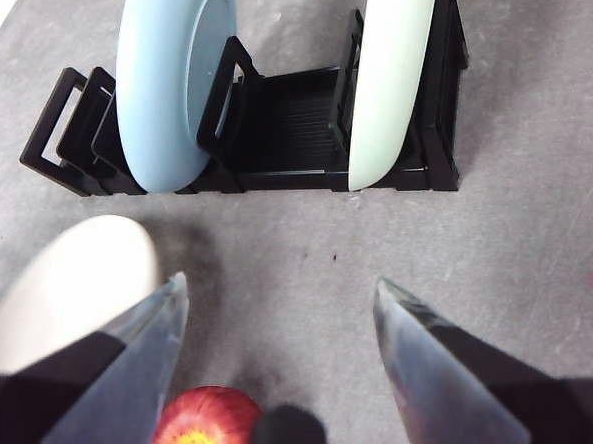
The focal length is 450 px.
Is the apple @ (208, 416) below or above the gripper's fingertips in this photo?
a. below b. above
a. below
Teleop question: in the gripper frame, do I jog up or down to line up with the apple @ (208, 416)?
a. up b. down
b. down
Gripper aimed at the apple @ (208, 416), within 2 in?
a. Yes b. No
b. No
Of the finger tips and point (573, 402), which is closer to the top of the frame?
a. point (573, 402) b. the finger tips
b. the finger tips
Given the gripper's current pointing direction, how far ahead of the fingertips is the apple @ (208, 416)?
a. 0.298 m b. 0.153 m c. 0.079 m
c. 0.079 m
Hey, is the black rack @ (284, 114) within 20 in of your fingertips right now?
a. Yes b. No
a. Yes
